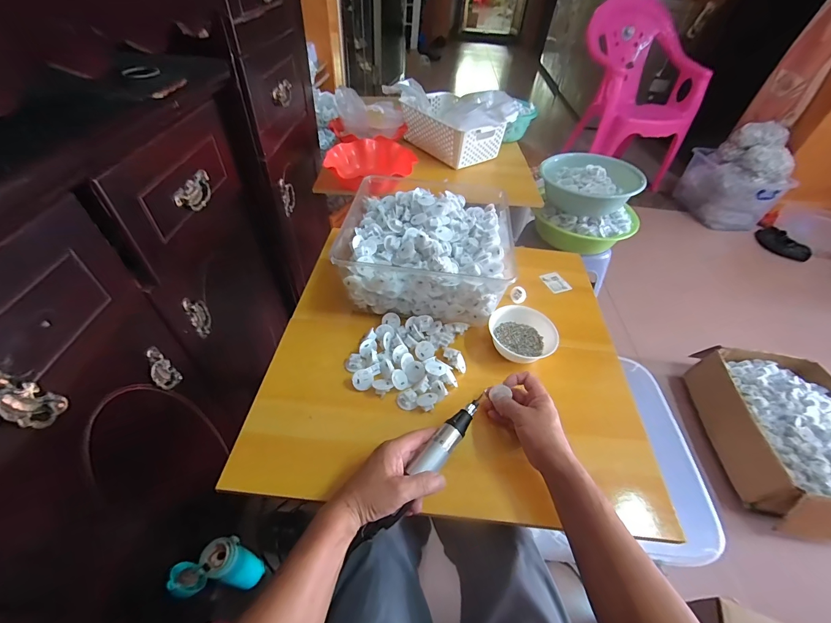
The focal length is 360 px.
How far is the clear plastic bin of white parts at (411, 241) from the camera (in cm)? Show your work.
Opposite edges: (329, 255), (514, 255)
True size ≈ 37.6 cm
Apparent size = 514 - 329 = 185 px
Depth = focal length · true size / apparent size = 360 · 37.6 / 185 = 73.2 cm
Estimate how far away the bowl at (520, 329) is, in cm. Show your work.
Opposite edges: (490, 334), (559, 334)
True size ≈ 12.4 cm
Apparent size = 559 - 490 = 69 px
Depth = focal length · true size / apparent size = 360 · 12.4 / 69 = 64.7 cm
